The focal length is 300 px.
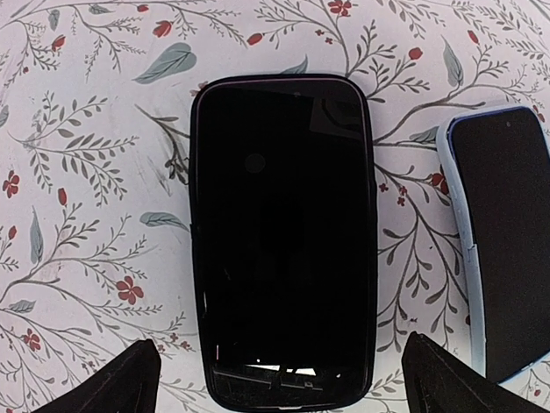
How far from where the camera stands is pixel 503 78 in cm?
13.2

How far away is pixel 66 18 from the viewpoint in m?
0.137

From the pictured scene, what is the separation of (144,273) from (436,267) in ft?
0.457

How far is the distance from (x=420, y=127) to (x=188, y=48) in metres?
0.123

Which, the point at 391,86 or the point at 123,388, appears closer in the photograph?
the point at 123,388

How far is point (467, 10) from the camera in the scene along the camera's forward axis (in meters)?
0.134

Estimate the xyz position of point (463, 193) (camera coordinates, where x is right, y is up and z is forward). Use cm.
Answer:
(8.5, 0.6, 11.7)

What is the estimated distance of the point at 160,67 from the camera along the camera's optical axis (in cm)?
13.4

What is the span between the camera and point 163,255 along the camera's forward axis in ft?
0.425

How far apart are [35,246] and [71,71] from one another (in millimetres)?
103

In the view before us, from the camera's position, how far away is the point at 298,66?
133 mm

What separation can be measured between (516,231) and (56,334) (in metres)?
0.252

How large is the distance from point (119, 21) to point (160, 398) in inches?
8.31

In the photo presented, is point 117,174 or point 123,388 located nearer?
point 123,388

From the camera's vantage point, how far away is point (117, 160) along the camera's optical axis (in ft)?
0.432

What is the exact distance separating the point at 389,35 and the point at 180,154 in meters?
0.124

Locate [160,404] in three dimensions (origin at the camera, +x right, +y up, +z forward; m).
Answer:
(-0.061, -0.105, 0.126)

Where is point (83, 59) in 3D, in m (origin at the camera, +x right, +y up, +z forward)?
(-0.111, 0.086, 0.135)

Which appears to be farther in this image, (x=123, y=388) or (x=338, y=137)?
(x=338, y=137)

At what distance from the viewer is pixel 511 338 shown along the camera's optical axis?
4.48 inches

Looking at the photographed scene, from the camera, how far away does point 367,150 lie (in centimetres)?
12.1
